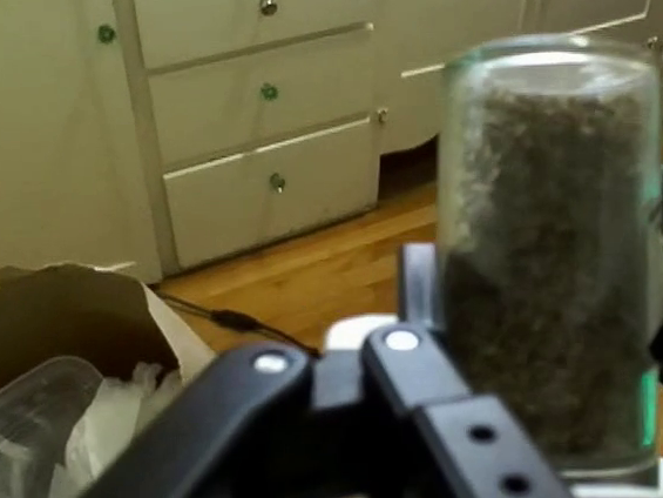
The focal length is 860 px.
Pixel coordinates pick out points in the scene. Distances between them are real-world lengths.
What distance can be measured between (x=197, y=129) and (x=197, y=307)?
377 millimetres

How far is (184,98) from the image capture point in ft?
5.183

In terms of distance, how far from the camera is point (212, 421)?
0.354 ft

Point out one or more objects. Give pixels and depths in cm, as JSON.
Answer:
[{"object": "jar", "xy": [554, 162], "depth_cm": 14.7}]

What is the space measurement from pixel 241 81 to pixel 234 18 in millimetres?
130

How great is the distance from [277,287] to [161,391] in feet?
4.124

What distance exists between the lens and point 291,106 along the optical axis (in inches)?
66.61

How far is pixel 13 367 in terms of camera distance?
23.43 inches

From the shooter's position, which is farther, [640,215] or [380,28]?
[380,28]

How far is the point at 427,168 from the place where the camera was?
82.84 inches

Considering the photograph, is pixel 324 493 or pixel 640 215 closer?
pixel 324 493

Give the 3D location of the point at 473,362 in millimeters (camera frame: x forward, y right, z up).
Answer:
(152, 25, -20)

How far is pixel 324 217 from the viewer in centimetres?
192.9

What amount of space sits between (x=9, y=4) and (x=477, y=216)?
1355 millimetres

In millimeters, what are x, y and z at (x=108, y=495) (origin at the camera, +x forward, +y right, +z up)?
(96, -24, -26)

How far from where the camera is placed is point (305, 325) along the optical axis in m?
1.743

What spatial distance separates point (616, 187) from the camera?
5.78 inches

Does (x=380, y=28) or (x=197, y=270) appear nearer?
(x=380, y=28)
